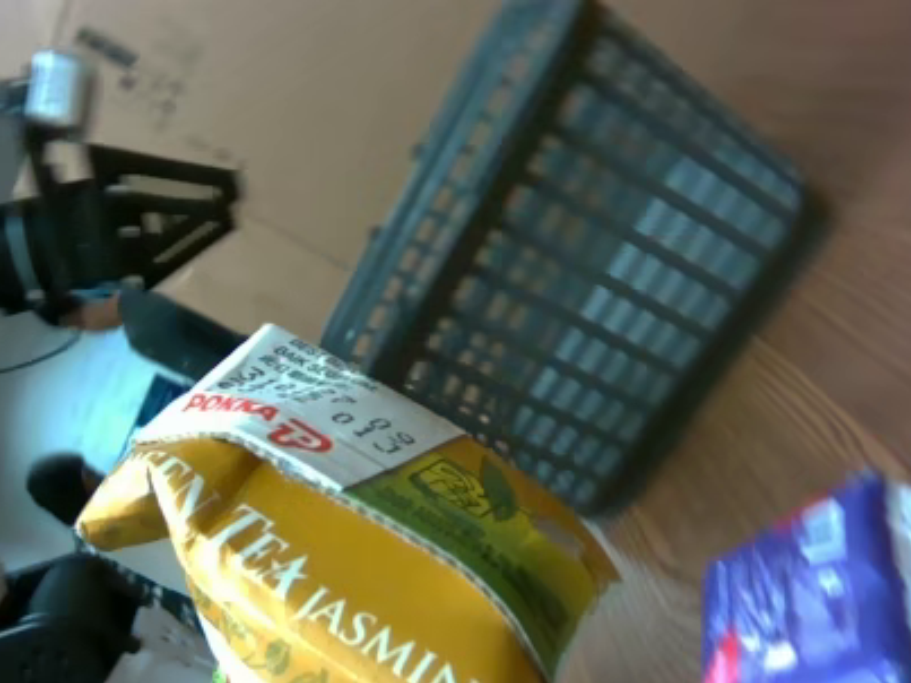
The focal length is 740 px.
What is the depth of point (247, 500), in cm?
7.8
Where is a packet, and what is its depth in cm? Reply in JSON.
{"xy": [460, 557], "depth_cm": 7.3}
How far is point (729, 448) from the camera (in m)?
0.554
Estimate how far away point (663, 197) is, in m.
0.532
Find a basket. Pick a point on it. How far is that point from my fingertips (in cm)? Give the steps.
Where the fingertips would meet: at (348, 673), depth ≈ 9.5 cm
Basket: at (575, 263), depth ≈ 54.3 cm
Ahead = object depth − fingertip depth = 54.3 − 9.5 = 44.8 cm
Right of the fingertips ≈ 16.7 cm
Down from the fingertips ≈ -13.9 cm
Total distance = √(ahead² + right² + down²) = √(44.8² + 16.7² + (-13.9)²) = 49.8 cm
